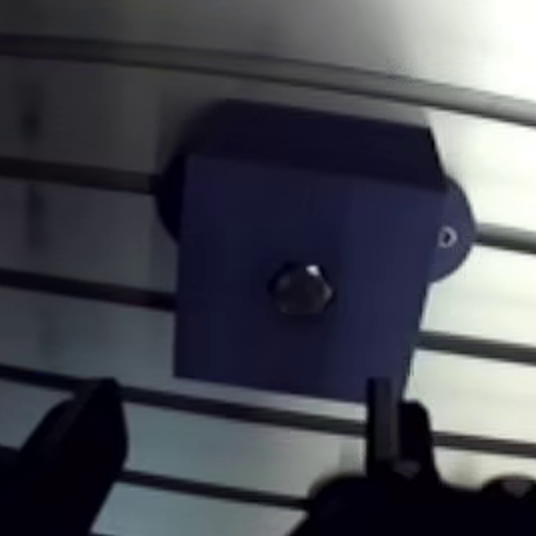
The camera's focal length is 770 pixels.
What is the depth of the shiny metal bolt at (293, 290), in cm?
22.4
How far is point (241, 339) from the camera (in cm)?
23.3
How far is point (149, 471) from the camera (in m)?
0.350
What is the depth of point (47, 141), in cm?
27.0
